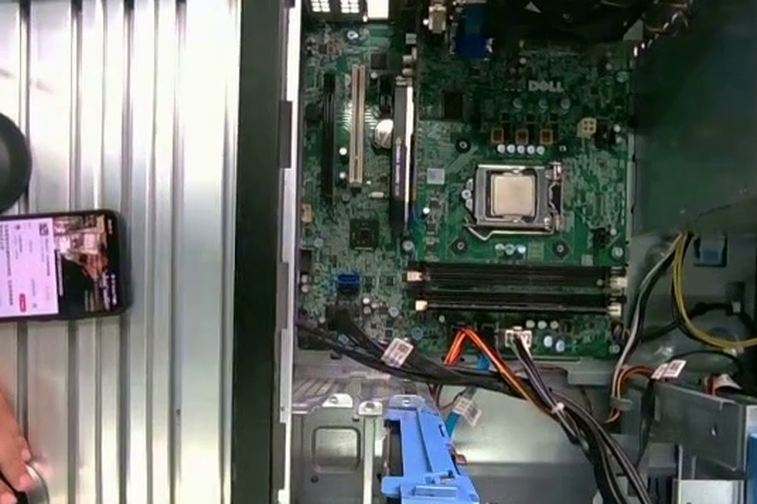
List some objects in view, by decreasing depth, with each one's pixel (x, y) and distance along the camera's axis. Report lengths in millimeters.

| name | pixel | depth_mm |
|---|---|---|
| black cable bundle | [699, 309] | 429 |
| green motherboard | [443, 190] | 416 |

